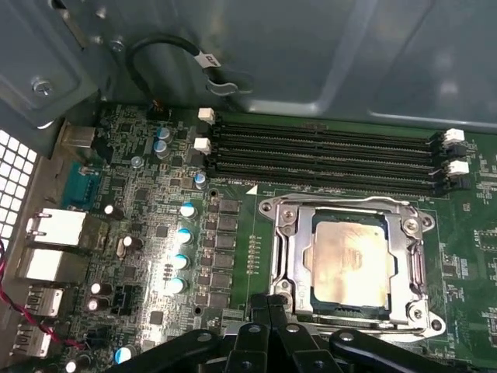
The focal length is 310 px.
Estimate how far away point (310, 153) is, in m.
0.189
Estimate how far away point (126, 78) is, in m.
0.176
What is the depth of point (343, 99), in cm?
18.3
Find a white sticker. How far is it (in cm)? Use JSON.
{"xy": [206, 61], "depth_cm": 16.4}
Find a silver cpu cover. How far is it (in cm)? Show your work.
Position in the image: (347, 263)
Opposite edges: (272, 265), (424, 270)
Size in the image = √((424 − 272)² + (270 − 265)²) = 152 px
Actual size ≈ 8.2 cm
Depth = focal length × actual size / size in the image = 310 × 8.2 / 152 = 16.7 cm
